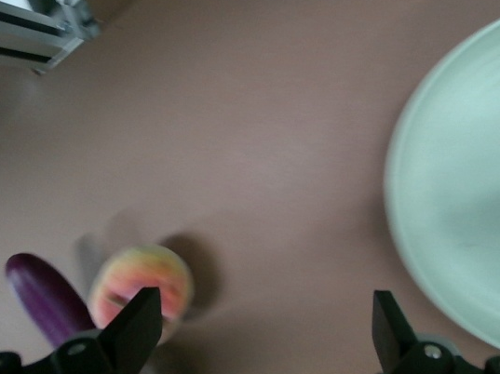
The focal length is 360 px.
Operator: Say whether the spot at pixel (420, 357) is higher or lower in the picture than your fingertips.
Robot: lower
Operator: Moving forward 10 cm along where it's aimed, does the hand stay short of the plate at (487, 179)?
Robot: no
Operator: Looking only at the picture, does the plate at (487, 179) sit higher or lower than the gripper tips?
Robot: higher
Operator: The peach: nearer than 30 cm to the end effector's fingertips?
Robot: yes
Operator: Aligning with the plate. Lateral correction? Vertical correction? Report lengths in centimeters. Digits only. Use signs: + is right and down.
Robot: 14.4, -4.1
